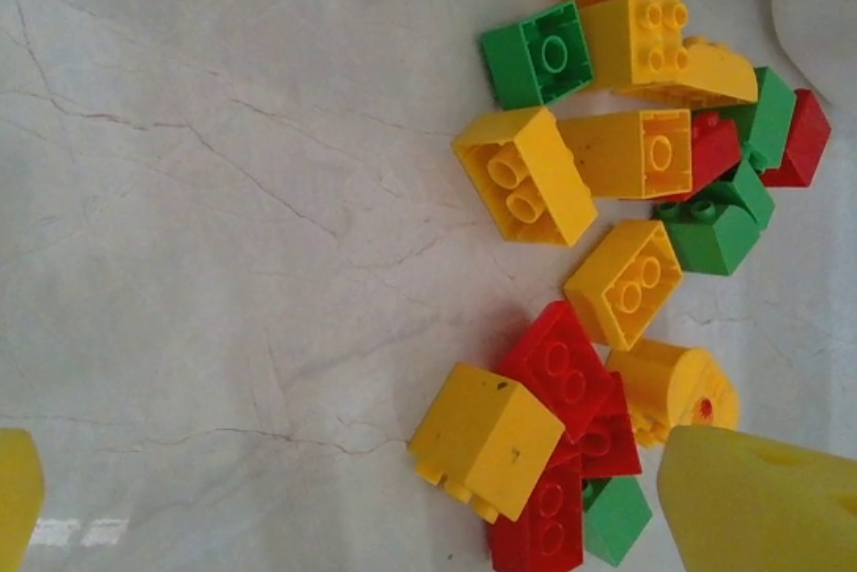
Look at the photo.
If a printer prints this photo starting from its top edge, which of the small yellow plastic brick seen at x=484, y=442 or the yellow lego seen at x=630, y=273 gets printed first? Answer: the yellow lego
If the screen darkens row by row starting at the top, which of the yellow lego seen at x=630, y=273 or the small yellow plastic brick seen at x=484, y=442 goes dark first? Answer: the yellow lego
